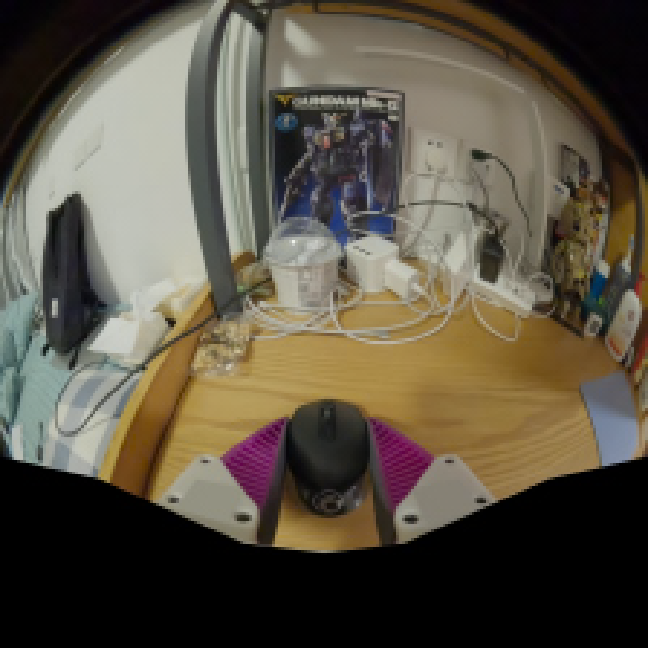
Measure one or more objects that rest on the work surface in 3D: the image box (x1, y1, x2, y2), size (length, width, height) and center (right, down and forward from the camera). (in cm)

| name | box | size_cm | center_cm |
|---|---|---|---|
| clear plastic bag | [191, 312, 252, 376] | [7.7, 6.2, 2.5] | [-11.4, 2.5, 27.1] |

